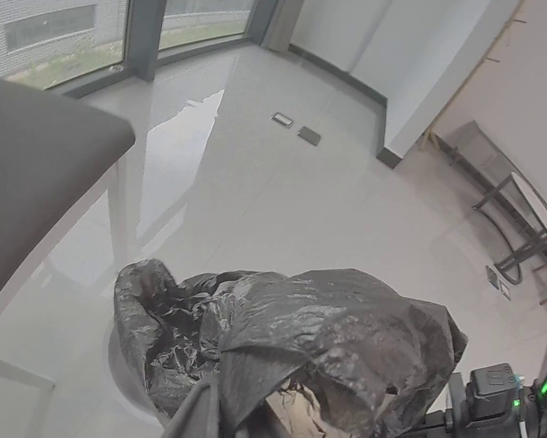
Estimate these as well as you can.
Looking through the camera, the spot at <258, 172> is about 1.1m away.
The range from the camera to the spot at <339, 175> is 1.4m.
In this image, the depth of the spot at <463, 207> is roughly 2.0m.
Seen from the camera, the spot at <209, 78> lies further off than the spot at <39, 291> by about 1.0m.
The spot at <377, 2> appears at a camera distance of 2.0m.
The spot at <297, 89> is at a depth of 1.9m.
